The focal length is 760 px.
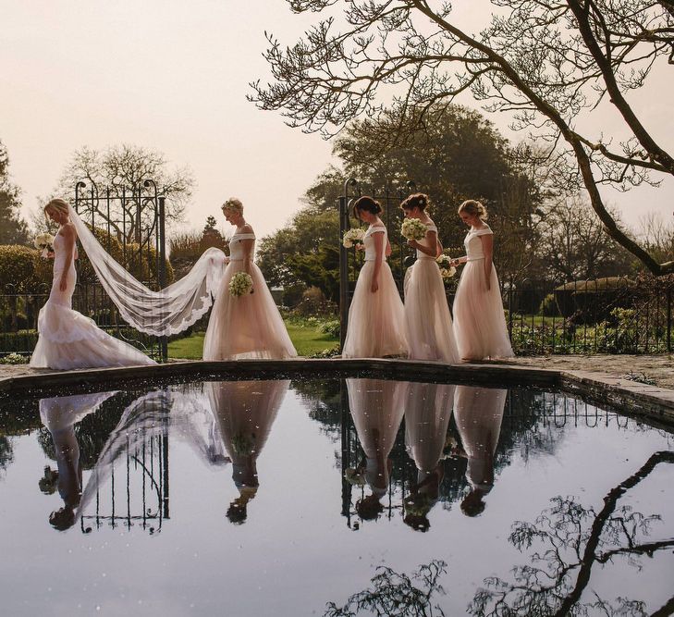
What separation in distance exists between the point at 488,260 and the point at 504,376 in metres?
1.68

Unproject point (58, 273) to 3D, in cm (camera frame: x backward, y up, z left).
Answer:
(-952, 44, 347)

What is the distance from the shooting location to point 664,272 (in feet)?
26.4

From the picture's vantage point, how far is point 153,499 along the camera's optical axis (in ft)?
14.3

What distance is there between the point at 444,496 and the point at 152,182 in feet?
26.5

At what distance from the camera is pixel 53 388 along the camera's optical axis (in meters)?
8.77

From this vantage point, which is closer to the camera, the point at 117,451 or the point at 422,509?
the point at 422,509

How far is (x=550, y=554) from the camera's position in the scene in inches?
134

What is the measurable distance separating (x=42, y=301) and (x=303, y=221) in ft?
71.8

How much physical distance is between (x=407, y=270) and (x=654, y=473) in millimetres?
6045

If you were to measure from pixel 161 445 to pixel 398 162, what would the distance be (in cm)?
3704

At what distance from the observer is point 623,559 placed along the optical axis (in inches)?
133

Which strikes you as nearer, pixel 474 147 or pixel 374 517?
pixel 374 517

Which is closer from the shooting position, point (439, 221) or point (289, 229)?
point (439, 221)

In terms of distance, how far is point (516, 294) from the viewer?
27875 millimetres

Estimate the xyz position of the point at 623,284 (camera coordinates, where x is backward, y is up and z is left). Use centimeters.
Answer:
(-1538, 48, -577)

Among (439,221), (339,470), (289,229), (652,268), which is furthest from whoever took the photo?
(289,229)

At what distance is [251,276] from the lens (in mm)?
10273

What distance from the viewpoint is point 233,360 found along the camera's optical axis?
10.2 m

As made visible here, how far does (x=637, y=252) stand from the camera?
790 cm

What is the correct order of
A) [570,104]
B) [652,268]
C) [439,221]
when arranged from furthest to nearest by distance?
[439,221]
[570,104]
[652,268]

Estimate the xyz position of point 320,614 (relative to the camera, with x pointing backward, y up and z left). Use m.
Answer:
(-2.87, -1.15, 0.06)

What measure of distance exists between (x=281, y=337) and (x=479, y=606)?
306 inches
